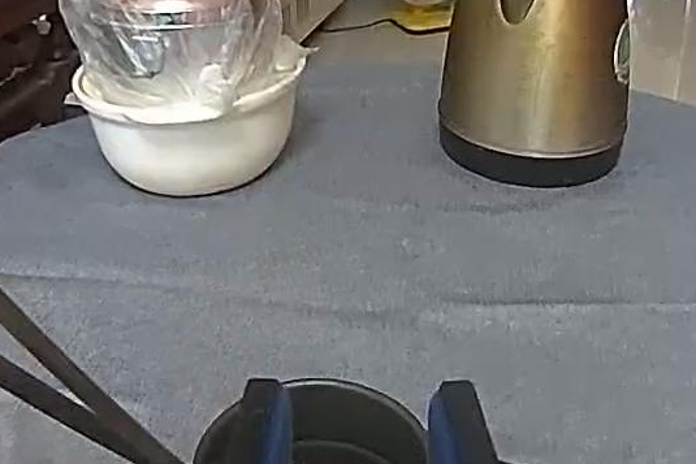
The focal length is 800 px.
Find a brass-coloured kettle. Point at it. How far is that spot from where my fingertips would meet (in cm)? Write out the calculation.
Where the fingertips would meet: pixel (357, 413), depth ≈ 12.9 cm
Brass-coloured kettle: pixel (543, 42), depth ≈ 57.5 cm
Ahead = object depth - fingertip depth = 57.5 - 12.9 = 44.6 cm
Right of the fingertips ≈ 14.1 cm
Down from the fingertips ≈ -14.8 cm
Distance = √(ahead² + right² + down²) = √(44.6² + 14.1² + (-14.8)²) = 49.1 cm
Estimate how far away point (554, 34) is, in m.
0.571
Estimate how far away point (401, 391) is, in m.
0.432
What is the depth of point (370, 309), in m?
0.496
